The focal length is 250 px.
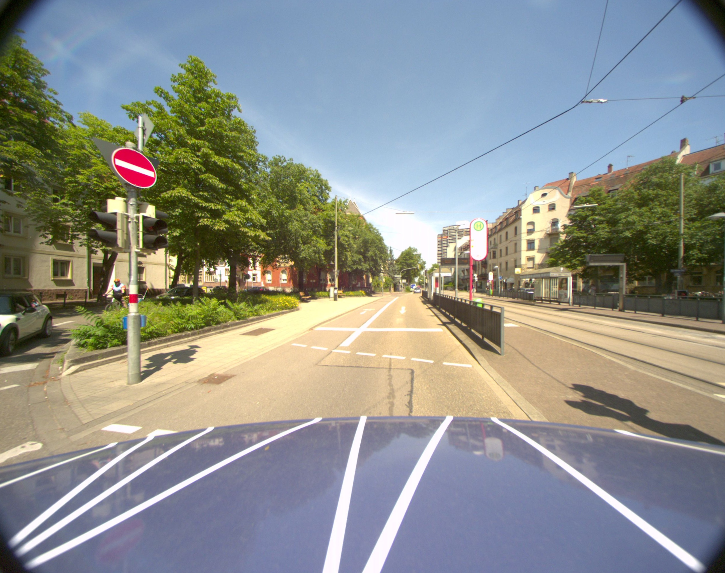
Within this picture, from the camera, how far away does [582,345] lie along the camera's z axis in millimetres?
8039

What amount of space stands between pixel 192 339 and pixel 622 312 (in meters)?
20.6

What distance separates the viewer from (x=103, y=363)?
17.1 ft

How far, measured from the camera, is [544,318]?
15509mm

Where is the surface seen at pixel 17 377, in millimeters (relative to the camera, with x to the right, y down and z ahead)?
(-6592, 1680, 4843)

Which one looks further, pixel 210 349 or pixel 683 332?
pixel 683 332

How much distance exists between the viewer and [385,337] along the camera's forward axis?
9.35m

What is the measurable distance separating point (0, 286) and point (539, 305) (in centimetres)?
4114

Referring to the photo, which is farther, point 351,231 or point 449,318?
point 351,231

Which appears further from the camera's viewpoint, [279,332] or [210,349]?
[279,332]

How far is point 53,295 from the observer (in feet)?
67.2

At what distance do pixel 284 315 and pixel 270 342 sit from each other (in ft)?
16.5

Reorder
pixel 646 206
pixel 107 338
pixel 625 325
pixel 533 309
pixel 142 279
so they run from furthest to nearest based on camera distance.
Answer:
1. pixel 142 279
2. pixel 646 206
3. pixel 533 309
4. pixel 625 325
5. pixel 107 338

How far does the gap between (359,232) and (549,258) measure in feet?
117

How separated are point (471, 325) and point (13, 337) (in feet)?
38.7

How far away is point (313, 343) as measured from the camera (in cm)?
782

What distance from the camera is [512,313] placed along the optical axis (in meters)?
18.5

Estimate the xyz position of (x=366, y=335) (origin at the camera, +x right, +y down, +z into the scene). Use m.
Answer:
(0.12, 1.82, 10.18)

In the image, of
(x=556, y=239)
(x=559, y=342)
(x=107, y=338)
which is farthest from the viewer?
(x=556, y=239)

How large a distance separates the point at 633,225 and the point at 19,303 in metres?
36.7

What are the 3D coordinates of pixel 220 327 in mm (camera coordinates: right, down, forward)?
(-5134, 1366, 9111)

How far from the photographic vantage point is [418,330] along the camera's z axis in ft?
35.4

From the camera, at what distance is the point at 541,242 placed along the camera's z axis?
4792 centimetres
